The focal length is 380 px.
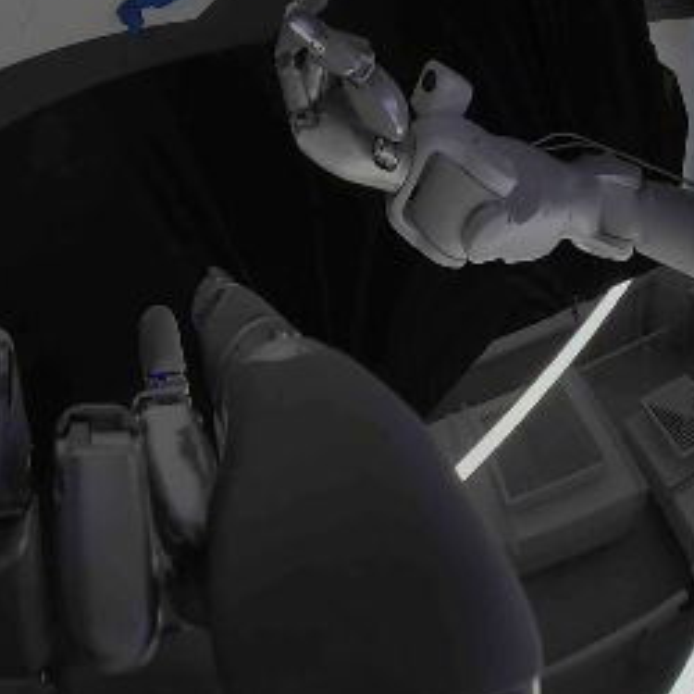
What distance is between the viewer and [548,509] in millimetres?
2128

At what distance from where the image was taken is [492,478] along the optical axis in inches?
99.71

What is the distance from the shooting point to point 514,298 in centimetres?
133.2

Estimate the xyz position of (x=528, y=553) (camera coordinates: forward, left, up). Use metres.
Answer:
(2.096, -1.178, -0.971)

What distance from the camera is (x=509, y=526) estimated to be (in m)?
2.19

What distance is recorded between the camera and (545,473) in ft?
7.66

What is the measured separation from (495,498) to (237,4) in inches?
101.36

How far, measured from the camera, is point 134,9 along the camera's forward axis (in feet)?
0.79

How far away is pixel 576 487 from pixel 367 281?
78.53 inches

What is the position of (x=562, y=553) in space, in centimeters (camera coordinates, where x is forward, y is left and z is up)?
(211.1, -143.7, -99.0)

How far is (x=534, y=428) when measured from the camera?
2.64 m

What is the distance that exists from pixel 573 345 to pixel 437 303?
124.6 cm

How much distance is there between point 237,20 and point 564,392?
297.2 centimetres

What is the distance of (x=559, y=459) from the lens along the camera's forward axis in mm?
2355

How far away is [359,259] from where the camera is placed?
0.91m

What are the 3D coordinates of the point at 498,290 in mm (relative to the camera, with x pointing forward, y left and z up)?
(1282, -530, 162)
